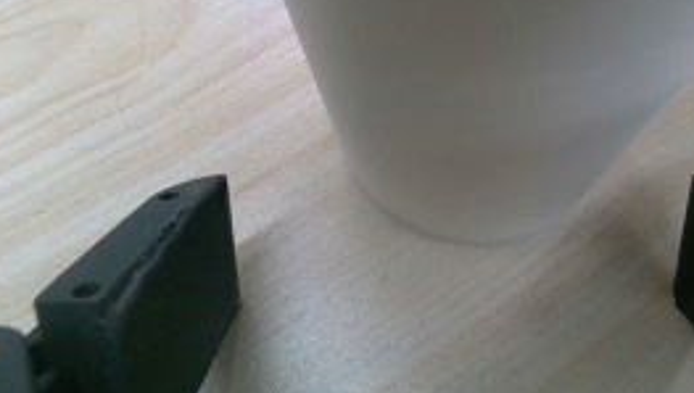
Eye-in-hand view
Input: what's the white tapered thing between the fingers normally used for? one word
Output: Drinking
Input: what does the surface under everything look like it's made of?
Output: It looks like light-coloured wood or a wood-effect laminate.
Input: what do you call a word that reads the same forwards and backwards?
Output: It's called a palindrome.
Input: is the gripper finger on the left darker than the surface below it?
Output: Yes, the left finger is much darker than the surface.
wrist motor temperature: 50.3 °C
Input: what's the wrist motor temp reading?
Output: The wrist motor temperature reads 50.3 °C.
Input: In three-dimensional space, how far apart are point (618, 106) and the cup at (529, 25)? Round it. Use a full sentence.
Output: The straight-line distance between point (618, 106) and the cup at (529, 25) is 2 centimetres.
Input: Can you tell how far the cup at (529, 25) is from the camera? Round it. Use a full sentence.
Output: The distance between the camera and the cup at (529, 25) comes out to 4 centimetres.
